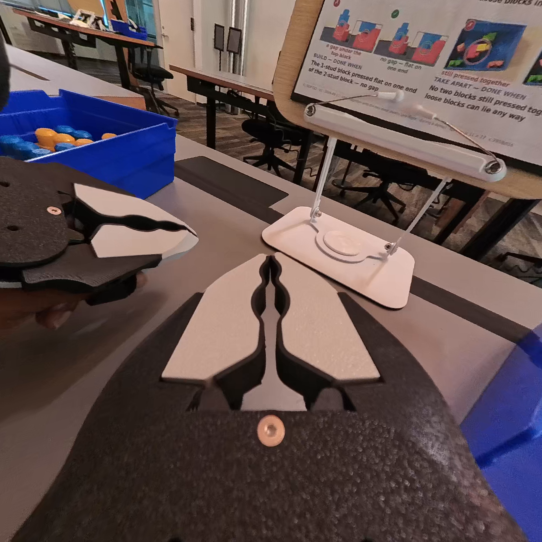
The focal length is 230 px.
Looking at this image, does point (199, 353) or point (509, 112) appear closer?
point (199, 353)

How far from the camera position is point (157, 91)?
4.626 m

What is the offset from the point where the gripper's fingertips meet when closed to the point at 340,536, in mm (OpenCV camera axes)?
(11, 52, -107)

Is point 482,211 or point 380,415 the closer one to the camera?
point 380,415

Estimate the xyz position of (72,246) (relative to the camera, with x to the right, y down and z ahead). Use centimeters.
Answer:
(-11.4, -1.4, 13.0)

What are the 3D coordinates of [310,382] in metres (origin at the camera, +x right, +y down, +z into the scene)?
(0.012, 0.033, 0.068)

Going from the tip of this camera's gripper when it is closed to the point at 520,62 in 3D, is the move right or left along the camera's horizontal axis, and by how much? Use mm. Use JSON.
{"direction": "right", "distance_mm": 212}

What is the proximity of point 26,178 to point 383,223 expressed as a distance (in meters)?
0.504

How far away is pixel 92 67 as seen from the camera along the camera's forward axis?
4.432m

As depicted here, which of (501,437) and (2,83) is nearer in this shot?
(2,83)

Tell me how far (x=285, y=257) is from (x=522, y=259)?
2709 millimetres

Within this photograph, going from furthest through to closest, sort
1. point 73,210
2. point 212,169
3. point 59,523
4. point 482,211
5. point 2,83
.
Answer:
point 482,211
point 212,169
point 73,210
point 2,83
point 59,523

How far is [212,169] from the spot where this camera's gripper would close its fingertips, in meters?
0.447

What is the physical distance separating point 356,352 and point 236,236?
293 millimetres

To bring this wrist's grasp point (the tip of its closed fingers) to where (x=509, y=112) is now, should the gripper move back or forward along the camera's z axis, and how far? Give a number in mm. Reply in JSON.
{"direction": "forward", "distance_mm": 58}

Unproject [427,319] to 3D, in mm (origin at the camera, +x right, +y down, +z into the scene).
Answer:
(197, 61, 287)

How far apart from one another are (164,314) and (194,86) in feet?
7.312

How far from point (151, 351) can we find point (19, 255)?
0.096 metres

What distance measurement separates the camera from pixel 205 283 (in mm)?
265

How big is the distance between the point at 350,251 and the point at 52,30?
3.940 metres

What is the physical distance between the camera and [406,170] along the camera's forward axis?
54.07 inches

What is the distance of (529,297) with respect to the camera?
0.366 meters

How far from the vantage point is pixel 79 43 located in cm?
224.3

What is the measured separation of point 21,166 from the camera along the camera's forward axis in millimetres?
131

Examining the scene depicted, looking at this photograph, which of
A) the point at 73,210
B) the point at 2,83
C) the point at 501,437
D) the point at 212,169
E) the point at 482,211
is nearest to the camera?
the point at 2,83

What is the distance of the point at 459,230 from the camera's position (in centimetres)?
232.4

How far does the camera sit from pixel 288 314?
0.085 m
